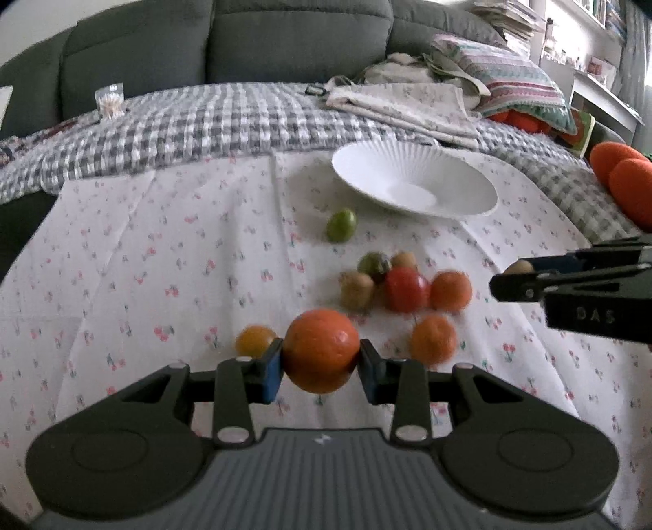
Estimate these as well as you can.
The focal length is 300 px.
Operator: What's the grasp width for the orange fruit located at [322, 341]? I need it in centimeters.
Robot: 3.3 cm
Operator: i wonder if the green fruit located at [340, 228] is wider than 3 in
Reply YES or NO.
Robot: NO
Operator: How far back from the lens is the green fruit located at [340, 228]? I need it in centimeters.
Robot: 29.1 cm
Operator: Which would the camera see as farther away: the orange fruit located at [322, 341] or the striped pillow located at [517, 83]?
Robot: The striped pillow
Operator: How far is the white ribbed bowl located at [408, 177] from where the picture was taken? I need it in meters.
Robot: 0.406 m
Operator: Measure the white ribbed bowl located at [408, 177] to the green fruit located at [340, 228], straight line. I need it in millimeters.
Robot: 182 mm
